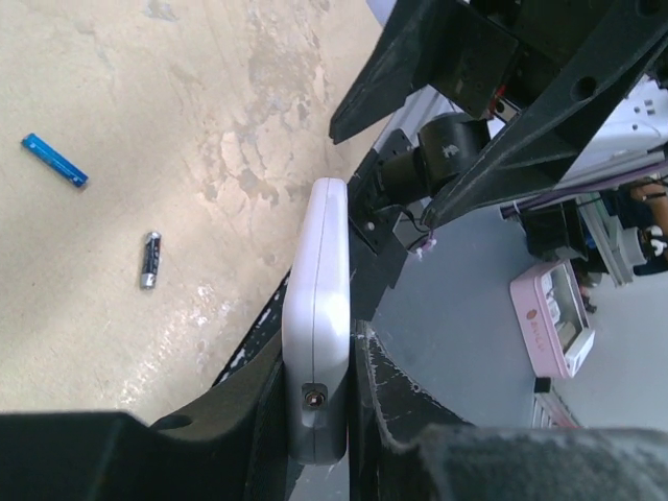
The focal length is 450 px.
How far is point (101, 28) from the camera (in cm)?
35.2
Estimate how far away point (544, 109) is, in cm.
18.2
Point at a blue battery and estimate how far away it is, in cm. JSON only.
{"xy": [40, 148], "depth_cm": 29.4}
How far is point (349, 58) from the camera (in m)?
0.600
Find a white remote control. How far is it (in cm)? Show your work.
Position in the image: (316, 315)
Endpoints: (282, 321), (350, 321)
Size in pixels = 350 - 282 = 68 px
Actual size: about 1.6 cm
Distance from the camera = focal length * actual size / size in pixels = 450 * 1.6 / 68 = 10.6 cm
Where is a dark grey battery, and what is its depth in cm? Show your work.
Position in the image: (152, 239)
Endpoints: (148, 288), (154, 232)
Size in pixels = sqrt((154 - 148)^2 + (288 - 232)^2) = 56 px
Actual size: about 4.3 cm
Distance from the camera = focal length * actual size / size in pixels = 450 * 4.3 / 56 = 34.6 cm
